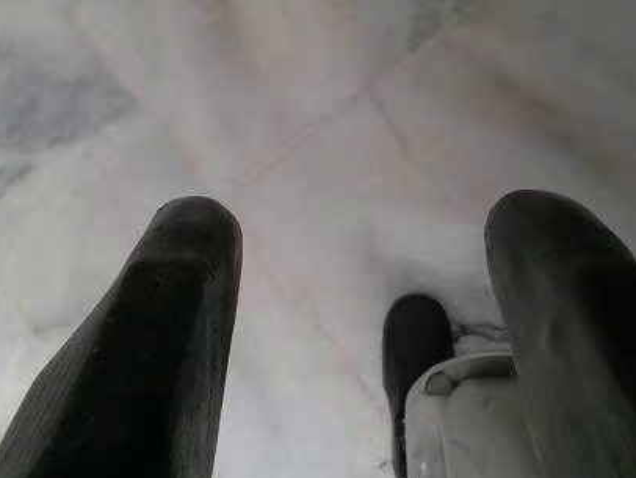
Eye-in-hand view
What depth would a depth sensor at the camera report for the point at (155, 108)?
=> 649 millimeters
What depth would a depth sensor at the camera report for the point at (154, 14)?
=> 648 millimeters
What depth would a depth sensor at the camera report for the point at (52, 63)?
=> 656 millimeters
